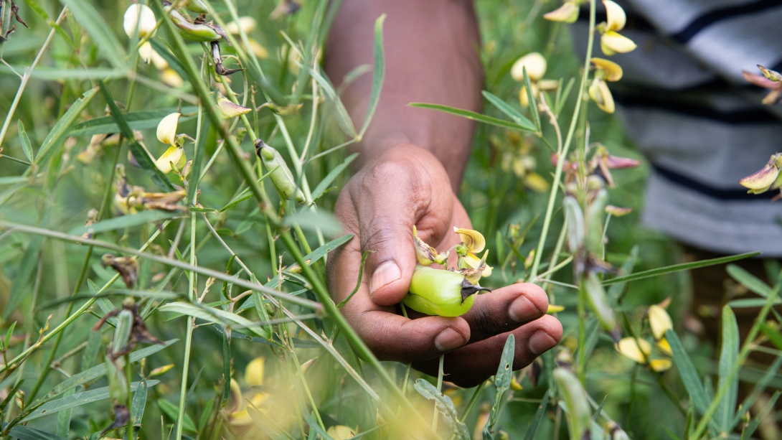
range to the green seed pod at (440, 292) = 43.3 cm
the spot at pixel (440, 204) rearward offset from the spot at pixel (510, 314) = 10.3 cm
the spot at pixel (448, 281) camera range = 43.1 cm
depth to the green leaf at (678, 268) = 42.0 cm
the narrow leaf at (471, 117) camera depth = 47.9 cm
